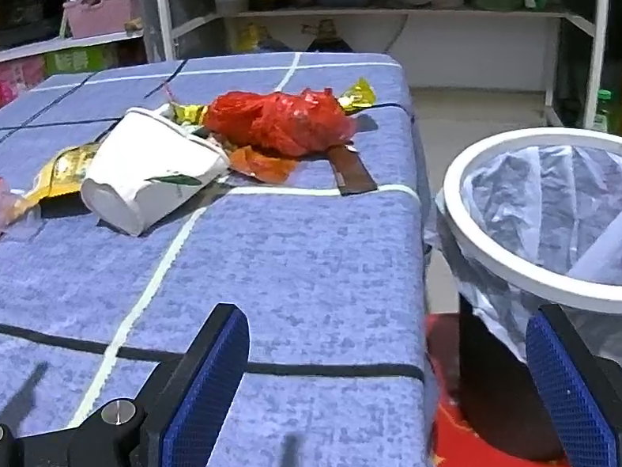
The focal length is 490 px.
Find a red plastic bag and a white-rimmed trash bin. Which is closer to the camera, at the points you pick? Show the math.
Red plastic bag: pixel (283, 124), depth ≈ 35.9 cm
White-rimmed trash bin: pixel (594, 224), depth ≈ 45.5 cm
Compare the depths: 35.9 < 45.5
Closer: red plastic bag
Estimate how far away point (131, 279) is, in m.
0.250
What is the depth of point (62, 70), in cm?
112.8
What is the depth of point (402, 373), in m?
0.199
